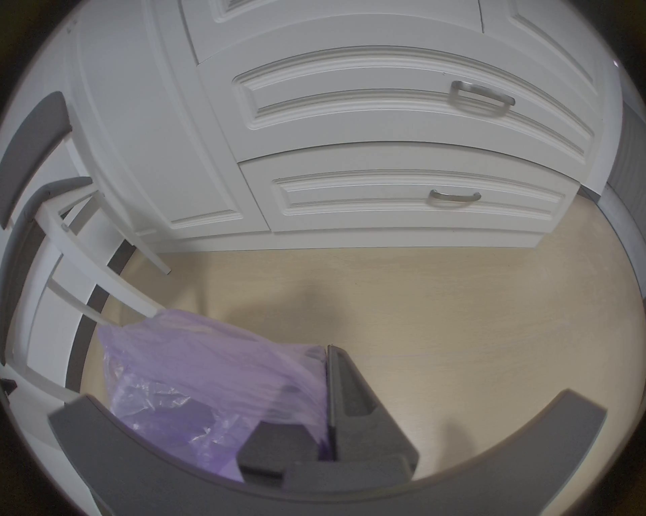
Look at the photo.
(1) So is pixel (272, 269) further from the camera than 30 cm, would you say? Write 1 for yes and 0 for no.
Solution: 1
(2) So how far away from us is pixel (436, 284) in this picture in centimetres? Tell me briefly.
Solution: The camera is separated from pixel (436, 284) by 34.8 cm.
(3) how far is pixel (466, 307) from pixel (312, 334) in real life
Report lengths in centimetres. Tell me briefly.
Solution: Between pixel (312, 334) and pixel (466, 307), the distance is 33.4 cm.
(4) What's the depth of pixel (434, 155) in this frame in centimetres? Answer in a sentence.
Solution: The estimated depth of pixel (434, 155) from the camera is 22.4 cm.
